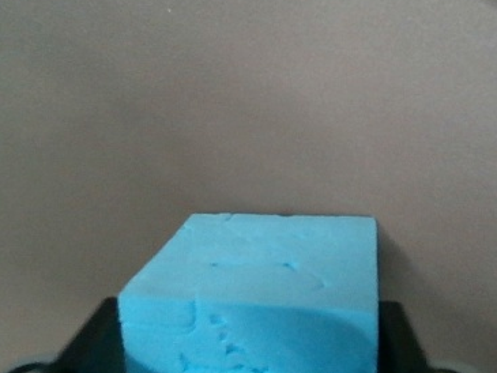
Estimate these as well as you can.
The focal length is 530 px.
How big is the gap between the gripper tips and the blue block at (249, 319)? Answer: approx 4.9 cm
